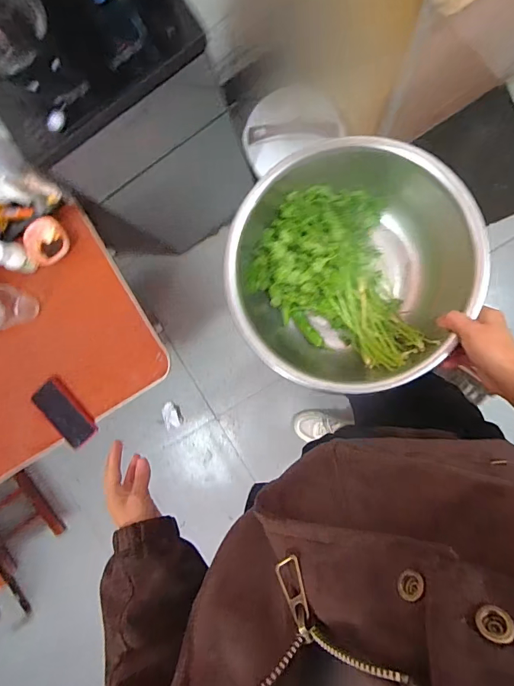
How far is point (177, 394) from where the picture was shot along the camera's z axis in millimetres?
1346

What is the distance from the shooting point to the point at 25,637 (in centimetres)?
139.7

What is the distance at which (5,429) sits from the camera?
0.97m

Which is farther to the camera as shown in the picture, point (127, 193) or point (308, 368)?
point (127, 193)

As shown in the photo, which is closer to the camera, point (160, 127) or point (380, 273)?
point (380, 273)

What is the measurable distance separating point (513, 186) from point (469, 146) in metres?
0.18

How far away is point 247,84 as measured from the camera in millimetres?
1097

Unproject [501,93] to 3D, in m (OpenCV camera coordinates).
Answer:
(0.703, -0.717, 1.161)

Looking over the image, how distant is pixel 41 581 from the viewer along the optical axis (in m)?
1.44

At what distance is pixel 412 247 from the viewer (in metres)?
0.53

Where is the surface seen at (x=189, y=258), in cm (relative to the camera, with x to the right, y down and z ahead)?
(-21.2, -26.4, 126.1)

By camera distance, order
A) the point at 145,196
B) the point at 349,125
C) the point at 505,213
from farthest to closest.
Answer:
the point at 505,213, the point at 145,196, the point at 349,125

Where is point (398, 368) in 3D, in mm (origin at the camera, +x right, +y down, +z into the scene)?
(168, 31, 478)

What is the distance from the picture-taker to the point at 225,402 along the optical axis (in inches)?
52.74

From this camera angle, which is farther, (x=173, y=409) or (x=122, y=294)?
(x=173, y=409)

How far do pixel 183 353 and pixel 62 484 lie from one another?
62.8 centimetres

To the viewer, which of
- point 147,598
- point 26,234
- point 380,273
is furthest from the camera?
point 26,234

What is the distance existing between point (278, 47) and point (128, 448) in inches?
49.05

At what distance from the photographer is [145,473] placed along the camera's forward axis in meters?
0.50

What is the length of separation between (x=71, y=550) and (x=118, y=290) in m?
1.09

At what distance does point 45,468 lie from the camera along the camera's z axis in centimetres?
134.6

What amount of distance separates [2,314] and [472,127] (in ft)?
4.37

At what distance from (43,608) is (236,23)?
6.263 feet
